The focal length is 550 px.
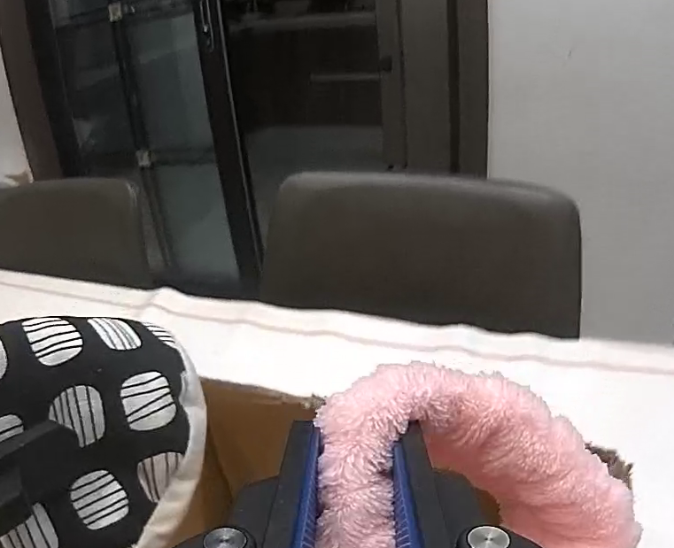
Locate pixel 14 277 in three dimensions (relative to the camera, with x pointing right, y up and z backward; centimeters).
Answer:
(-50.1, -0.2, -74.3)

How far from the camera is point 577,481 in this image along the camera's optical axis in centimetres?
11.3

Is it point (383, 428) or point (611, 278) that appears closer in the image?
point (383, 428)

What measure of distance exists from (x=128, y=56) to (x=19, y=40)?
467mm

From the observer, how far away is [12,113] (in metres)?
1.66

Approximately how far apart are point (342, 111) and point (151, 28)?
1961 mm

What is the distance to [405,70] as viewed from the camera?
1.46 meters

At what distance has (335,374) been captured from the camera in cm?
50.9

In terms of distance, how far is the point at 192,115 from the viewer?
1.62 m

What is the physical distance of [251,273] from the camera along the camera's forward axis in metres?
1.85

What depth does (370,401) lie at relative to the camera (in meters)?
0.11

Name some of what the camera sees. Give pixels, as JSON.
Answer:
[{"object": "pink fluffy band", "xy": [485, 462]}]

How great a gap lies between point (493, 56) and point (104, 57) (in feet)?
4.01

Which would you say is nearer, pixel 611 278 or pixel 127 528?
pixel 127 528

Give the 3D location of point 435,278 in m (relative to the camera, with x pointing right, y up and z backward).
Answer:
(0.110, -0.005, -0.606)

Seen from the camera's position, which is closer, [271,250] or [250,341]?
[250,341]

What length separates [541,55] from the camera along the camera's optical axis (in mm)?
1106

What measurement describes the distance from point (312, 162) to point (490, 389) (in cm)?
295.0
